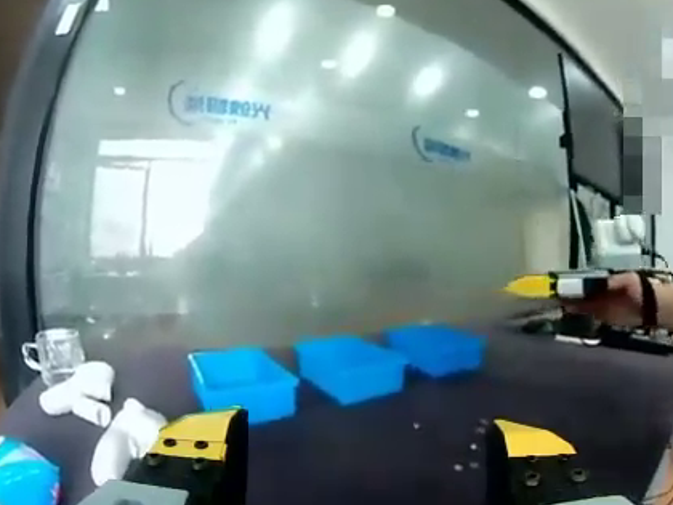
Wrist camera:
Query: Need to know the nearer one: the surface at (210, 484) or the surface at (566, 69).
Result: the surface at (210, 484)
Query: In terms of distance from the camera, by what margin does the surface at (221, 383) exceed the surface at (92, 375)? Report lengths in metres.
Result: 0.113 m
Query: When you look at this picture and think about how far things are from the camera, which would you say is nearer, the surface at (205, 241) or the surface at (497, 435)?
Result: the surface at (497, 435)
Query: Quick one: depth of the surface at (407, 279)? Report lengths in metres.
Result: 0.897 m
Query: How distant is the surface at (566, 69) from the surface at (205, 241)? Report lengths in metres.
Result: 1.002 m
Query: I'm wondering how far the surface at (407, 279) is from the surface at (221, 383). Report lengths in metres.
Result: 0.572 m
